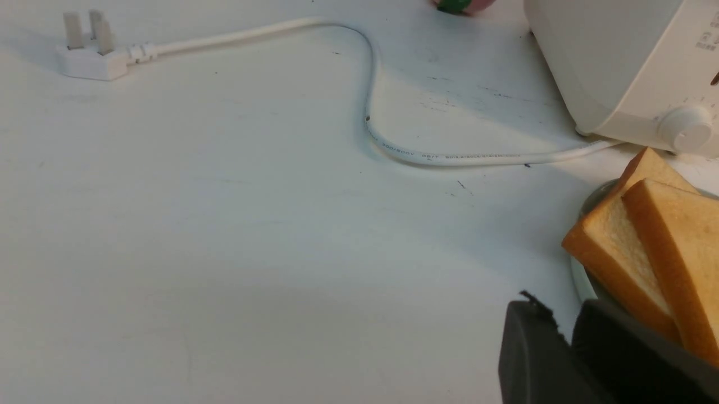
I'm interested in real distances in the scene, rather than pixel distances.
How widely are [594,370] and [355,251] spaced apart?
158mm

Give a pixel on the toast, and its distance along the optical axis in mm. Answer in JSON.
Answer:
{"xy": [618, 247], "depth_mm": 231}

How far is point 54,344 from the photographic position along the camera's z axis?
0.18m

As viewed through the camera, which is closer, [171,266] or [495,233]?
[171,266]

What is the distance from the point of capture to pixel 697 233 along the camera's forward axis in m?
0.23

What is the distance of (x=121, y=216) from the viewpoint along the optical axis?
0.23 m

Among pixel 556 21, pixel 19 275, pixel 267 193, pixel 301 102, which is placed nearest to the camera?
pixel 19 275

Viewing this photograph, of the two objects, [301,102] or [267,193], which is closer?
[267,193]

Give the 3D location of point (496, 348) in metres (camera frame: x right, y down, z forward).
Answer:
(0.061, 0.065, 0.234)

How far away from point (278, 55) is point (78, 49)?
0.402 feet

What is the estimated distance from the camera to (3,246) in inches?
7.92

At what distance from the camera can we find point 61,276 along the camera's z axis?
19.9cm

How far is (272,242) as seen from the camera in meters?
0.24

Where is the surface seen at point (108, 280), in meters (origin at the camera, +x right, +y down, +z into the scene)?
(-0.102, 0.029, 0.204)

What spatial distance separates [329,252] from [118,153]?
0.12 metres

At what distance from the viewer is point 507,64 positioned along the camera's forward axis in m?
0.45

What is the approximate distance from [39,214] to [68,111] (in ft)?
0.23

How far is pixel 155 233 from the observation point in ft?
0.74
